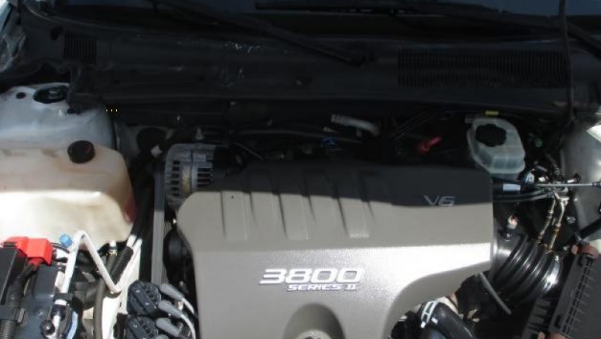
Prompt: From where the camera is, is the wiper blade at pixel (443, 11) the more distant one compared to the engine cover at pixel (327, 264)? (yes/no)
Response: yes

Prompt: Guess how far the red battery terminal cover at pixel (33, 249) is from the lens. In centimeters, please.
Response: 152 cm

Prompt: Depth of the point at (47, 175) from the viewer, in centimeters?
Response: 160 cm

